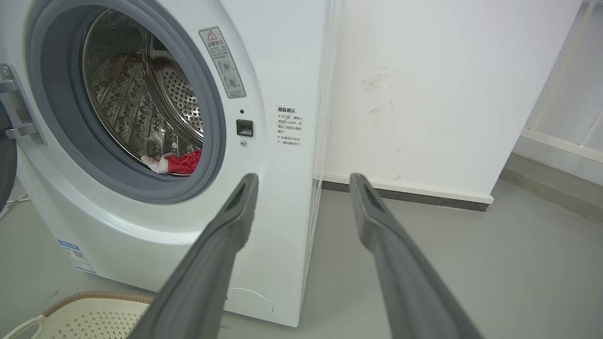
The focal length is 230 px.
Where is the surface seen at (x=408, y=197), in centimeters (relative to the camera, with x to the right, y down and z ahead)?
(45.6, 13.0, 97.2)

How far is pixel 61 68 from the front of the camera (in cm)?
37.0

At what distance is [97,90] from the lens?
558mm

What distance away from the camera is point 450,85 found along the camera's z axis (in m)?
0.745

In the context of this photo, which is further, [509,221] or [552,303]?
[509,221]

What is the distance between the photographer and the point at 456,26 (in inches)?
26.13

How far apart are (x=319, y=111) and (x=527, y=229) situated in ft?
3.562

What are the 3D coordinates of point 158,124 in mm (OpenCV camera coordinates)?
(-442, -133, 715)

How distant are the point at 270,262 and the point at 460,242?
2.377 ft

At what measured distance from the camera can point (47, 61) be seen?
1.117 feet

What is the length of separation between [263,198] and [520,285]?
83.0 cm

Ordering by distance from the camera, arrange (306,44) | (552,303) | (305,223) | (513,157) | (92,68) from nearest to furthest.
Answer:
(306,44)
(305,223)
(92,68)
(552,303)
(513,157)

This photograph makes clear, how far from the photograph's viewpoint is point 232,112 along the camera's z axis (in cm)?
31.0

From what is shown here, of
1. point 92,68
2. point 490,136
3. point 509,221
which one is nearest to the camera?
point 92,68

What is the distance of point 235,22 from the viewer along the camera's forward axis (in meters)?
0.238

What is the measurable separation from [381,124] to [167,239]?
0.754m

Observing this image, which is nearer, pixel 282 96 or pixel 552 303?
pixel 282 96

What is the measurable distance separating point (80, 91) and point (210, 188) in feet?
1.065

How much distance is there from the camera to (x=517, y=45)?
0.653 metres

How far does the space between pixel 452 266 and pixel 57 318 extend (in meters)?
0.974

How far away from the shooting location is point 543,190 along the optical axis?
1063 mm

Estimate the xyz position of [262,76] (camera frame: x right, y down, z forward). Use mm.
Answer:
(-42, -101, 260)

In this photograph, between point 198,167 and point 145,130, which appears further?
point 145,130
